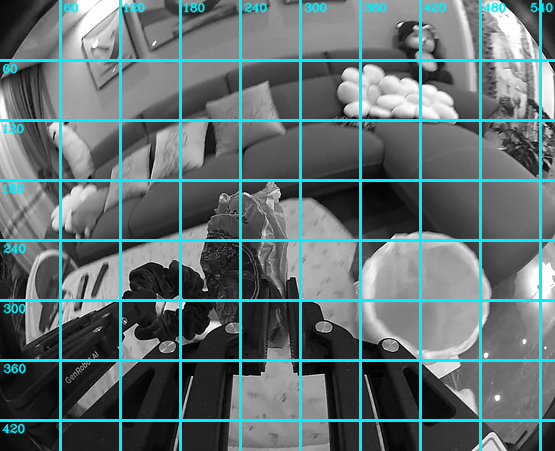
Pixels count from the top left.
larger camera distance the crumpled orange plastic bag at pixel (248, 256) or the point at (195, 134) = point at (195, 134)
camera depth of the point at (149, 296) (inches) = 5.6
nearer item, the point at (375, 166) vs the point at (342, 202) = point at (375, 166)
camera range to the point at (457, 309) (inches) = 12.5
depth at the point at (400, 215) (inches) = 41.0
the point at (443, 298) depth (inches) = 14.7
